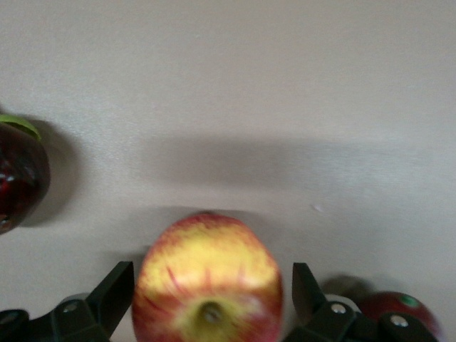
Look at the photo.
**Question:** The gripper tips — how far from the apple at (207, 281)?
**Answer:** 5.5 centimeters

